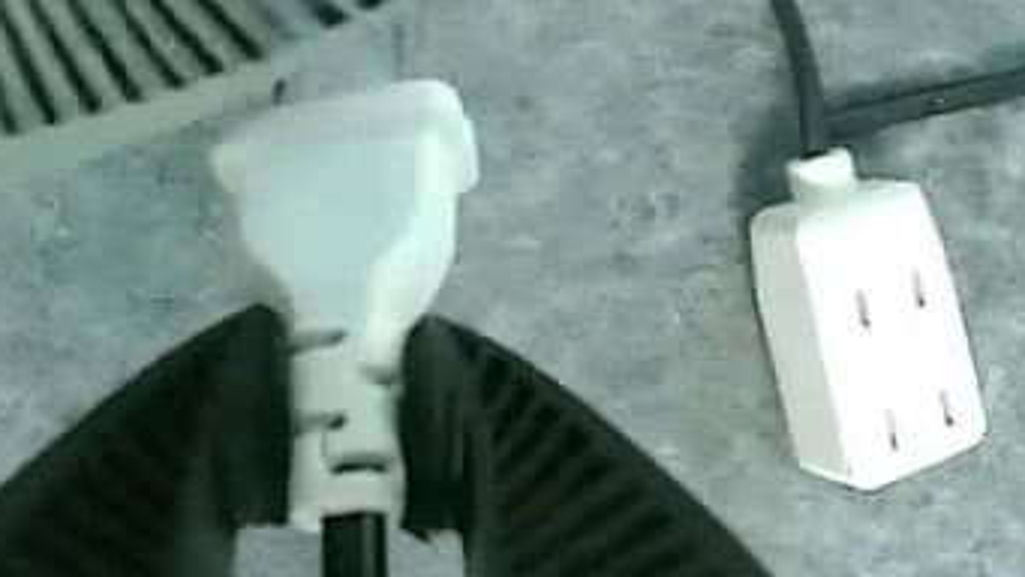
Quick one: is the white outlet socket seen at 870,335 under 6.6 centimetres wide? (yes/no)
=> yes
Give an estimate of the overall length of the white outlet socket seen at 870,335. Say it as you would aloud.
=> six centimetres
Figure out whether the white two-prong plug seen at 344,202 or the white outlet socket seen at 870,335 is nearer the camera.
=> the white two-prong plug
